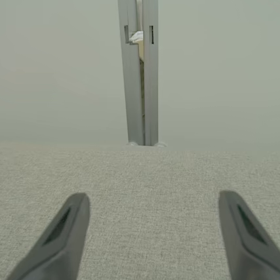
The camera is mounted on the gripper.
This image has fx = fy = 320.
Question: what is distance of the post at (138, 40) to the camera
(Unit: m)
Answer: roughly 0.710 m

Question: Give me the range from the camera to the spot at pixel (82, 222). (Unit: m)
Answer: roughly 0.097 m

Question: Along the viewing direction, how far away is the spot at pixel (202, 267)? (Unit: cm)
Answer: roughly 24.5 cm

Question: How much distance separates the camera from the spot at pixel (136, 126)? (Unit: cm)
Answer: roughly 78.9 cm

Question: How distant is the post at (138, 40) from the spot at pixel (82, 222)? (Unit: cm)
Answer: roughly 65.6 cm

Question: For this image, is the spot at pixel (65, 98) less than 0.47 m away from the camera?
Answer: no

